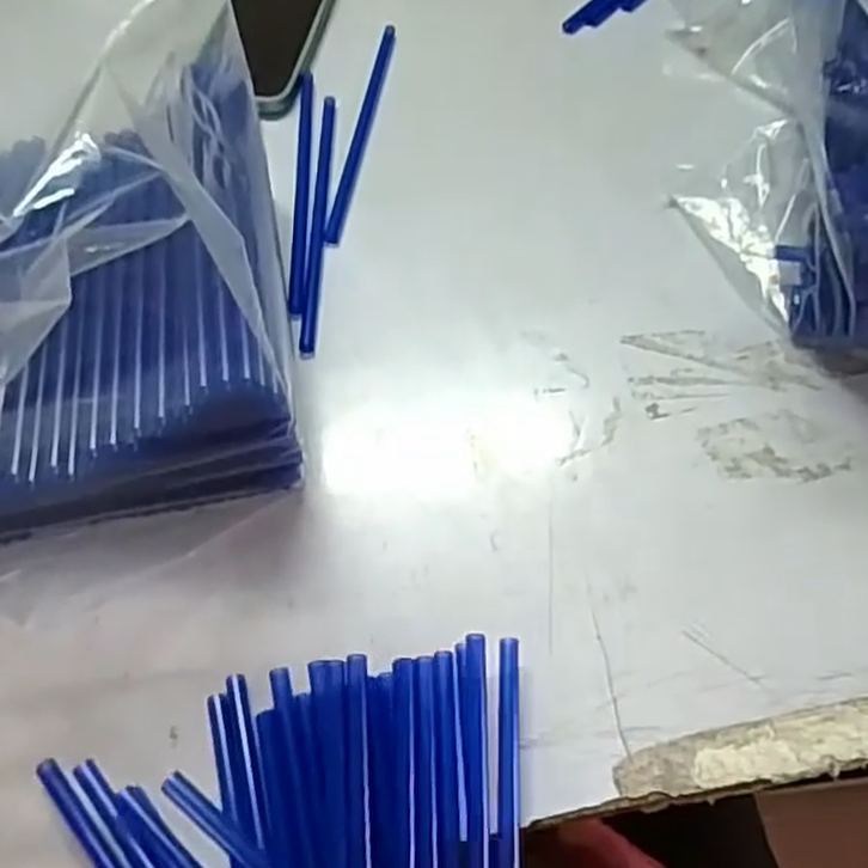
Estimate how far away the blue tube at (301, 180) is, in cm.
53.6
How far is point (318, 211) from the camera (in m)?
0.520
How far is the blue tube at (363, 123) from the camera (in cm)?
56.9
